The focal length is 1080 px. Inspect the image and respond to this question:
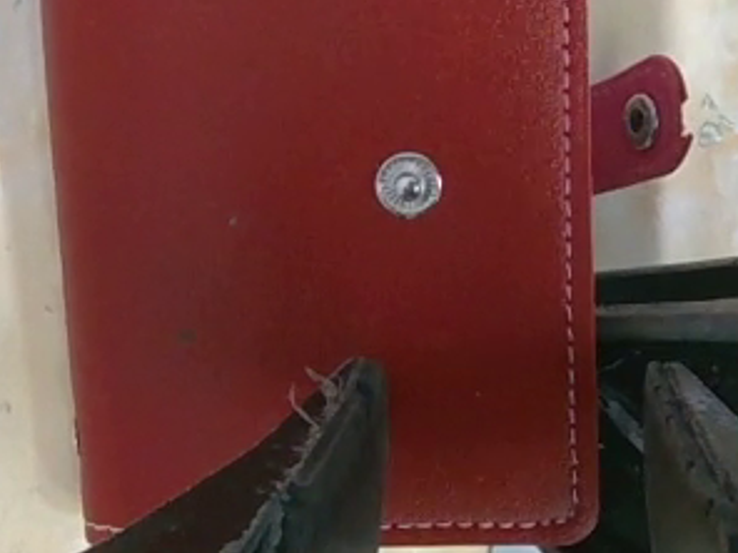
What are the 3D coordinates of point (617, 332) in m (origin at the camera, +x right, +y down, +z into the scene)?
(0.036, 0.008, 0.154)

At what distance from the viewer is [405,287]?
15.3cm

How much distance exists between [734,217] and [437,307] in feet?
0.40

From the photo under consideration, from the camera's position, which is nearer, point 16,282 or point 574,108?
point 574,108

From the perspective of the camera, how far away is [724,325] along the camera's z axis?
141 millimetres

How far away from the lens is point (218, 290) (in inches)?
6.16

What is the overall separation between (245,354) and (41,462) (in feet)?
0.14

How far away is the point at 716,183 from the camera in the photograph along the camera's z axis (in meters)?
0.24

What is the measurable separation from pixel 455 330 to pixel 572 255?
0.02 meters

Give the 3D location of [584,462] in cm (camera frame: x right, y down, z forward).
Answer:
(3.1, 2.6, 15.2)

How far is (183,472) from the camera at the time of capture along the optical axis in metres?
0.16

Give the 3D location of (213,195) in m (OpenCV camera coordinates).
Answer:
(-0.021, -0.011, 0.155)

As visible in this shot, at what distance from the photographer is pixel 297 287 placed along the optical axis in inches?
6.09

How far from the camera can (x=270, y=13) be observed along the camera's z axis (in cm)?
15.0

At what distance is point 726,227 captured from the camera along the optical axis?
0.24m

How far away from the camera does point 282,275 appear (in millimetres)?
155

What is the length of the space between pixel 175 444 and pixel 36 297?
33 millimetres

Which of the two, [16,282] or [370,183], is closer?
[370,183]
